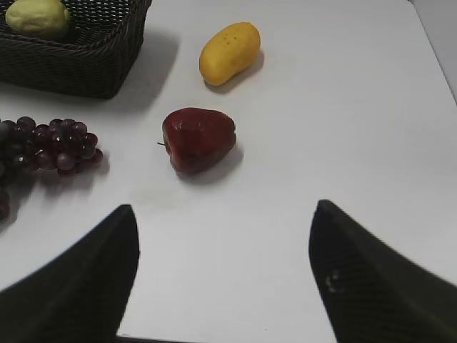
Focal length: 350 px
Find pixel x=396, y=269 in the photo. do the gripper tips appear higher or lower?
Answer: higher
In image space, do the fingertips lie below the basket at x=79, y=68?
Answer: yes
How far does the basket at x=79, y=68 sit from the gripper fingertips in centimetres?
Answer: 37.0
